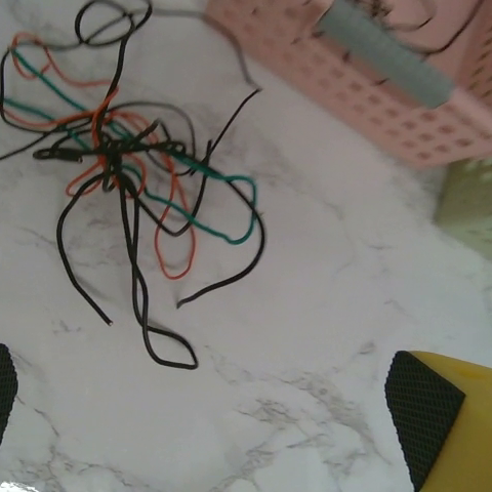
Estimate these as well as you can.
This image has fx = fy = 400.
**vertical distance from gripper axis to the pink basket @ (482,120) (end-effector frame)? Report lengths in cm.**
2.7 cm up

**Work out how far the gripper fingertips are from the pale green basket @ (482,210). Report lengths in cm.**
roughly 25.4 cm

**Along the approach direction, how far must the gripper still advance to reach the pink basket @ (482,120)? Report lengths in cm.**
roughly 15.2 cm

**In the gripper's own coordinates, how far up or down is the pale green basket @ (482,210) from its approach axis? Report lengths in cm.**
3.5 cm down

